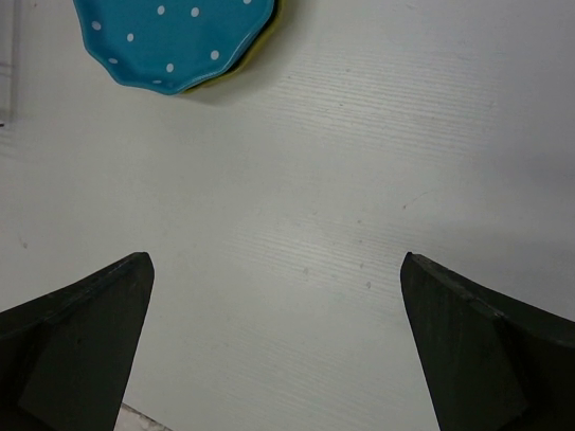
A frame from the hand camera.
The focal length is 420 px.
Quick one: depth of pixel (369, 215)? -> ~0.320 m
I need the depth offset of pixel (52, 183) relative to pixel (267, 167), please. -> ~0.109 m
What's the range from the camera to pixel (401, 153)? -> ~0.303 m
